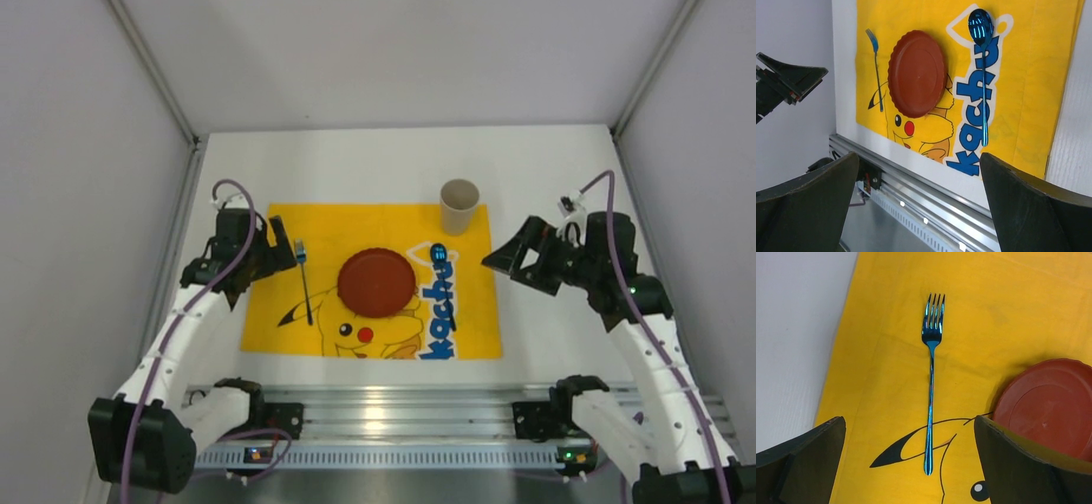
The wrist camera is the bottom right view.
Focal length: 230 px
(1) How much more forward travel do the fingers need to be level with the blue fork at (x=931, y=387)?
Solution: 10.1 cm
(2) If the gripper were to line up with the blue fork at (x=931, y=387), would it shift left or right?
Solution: Right
